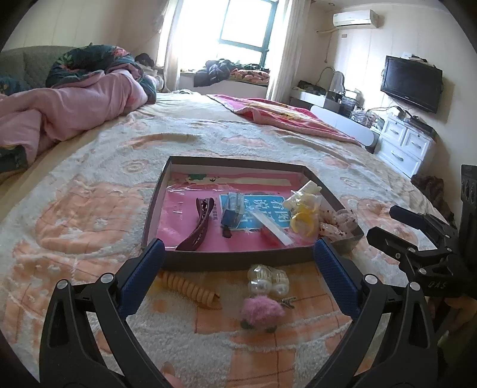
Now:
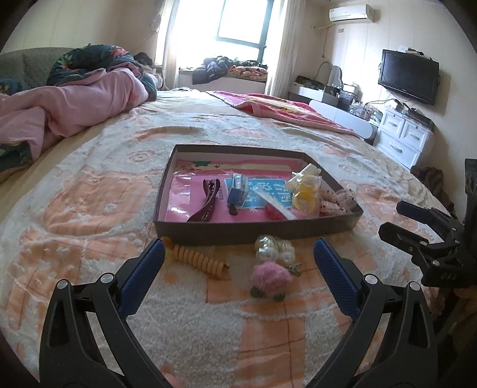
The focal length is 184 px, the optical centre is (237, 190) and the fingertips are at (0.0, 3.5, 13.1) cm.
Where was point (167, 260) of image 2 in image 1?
[156, 287]
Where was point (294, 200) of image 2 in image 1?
[292, 222]
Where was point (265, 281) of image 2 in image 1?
[256, 317]
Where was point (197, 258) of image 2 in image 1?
[187, 286]
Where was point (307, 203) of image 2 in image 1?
[305, 225]
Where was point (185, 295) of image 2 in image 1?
[174, 326]
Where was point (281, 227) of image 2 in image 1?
[276, 255]
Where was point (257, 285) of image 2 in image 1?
[247, 319]
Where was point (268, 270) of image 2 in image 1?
[259, 306]
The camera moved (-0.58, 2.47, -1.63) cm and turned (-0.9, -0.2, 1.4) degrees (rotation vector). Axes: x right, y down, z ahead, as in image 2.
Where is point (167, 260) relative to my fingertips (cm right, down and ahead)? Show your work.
Same point in image 1: (156, 287)
Lens distortion: too large to triangulate
Estimated depth ≈ 17.0 cm
Right of the camera ≈ -7.3 cm
Down from the camera ≈ 7.3 cm
From the fingertips = (right, down, depth) − fingertips = (-7.3, 7.3, 17.0) − (0.0, 3.5, 13.1) = (-7.3, 3.8, 3.9) cm
If I closed now, would that point be between the fingertips? no
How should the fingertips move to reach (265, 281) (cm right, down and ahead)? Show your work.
Same point in image 1: (256, 317)
Lens distortion: too large to triangulate
Estimated depth ≈ 14.5 cm
Right of the camera ≈ 2.4 cm
Down from the camera ≈ 8.0 cm
From the fingertips = (right, down, depth) − fingertips = (2.4, 8.0, 14.5) − (0.0, 3.5, 13.1) = (2.4, 4.5, 1.4) cm
If I closed now, would that point be between the fingertips? no
